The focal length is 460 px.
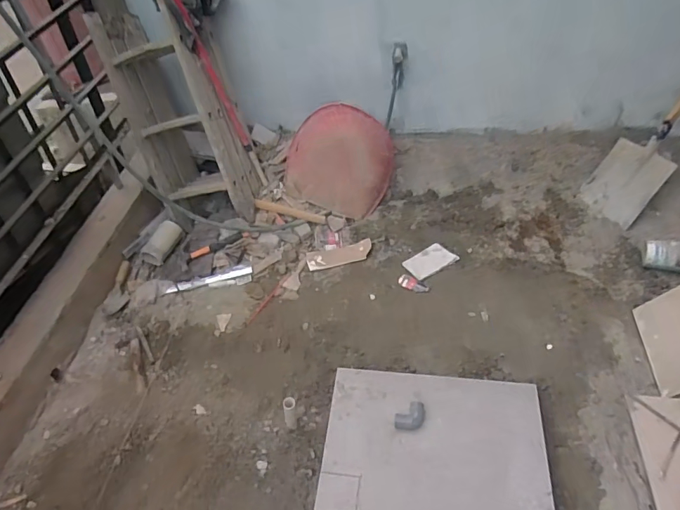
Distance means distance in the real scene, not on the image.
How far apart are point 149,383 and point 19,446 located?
380 millimetres

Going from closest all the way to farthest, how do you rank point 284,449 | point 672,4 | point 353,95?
point 284,449 < point 672,4 < point 353,95

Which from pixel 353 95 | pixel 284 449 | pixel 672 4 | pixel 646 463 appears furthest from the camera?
pixel 353 95

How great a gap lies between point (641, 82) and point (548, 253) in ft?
2.172

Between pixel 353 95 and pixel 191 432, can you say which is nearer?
pixel 191 432

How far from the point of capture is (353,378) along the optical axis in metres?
1.396

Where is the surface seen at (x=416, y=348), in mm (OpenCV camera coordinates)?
(247, 304, 1504)

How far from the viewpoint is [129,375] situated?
1.504m

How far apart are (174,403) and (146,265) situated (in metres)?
0.585

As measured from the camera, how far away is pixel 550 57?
1.694 m

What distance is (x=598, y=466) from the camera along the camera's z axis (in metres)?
1.191

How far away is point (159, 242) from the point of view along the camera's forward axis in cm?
173.9

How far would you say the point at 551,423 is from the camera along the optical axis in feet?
4.146

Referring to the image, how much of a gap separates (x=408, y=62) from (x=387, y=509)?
59.59 inches

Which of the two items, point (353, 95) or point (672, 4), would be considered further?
point (353, 95)

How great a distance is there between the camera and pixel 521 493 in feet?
3.737

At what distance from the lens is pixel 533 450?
3.909 ft

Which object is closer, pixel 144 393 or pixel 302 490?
pixel 302 490

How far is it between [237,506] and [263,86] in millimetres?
1481

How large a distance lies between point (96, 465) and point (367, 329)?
2.897 feet

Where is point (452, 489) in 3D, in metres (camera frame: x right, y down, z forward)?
(0.286, 0.594, 1.178)

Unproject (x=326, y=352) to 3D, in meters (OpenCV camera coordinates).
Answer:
(-0.044, 0.313, 1.493)

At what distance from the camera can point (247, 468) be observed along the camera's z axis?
126.3 centimetres
